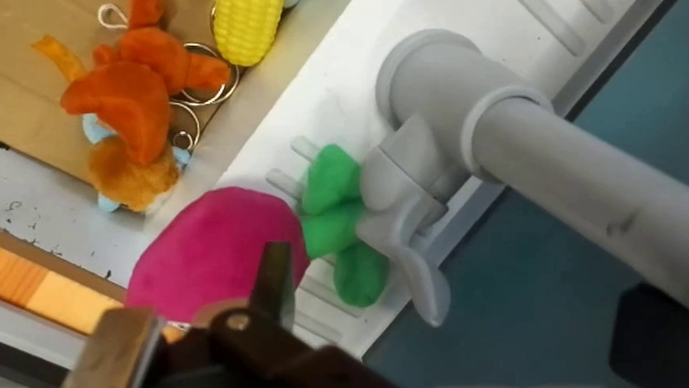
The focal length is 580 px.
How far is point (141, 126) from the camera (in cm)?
27.2
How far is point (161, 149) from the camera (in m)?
0.289
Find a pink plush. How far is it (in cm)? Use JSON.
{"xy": [197, 265], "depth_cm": 22.6}
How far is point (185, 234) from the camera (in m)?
0.229
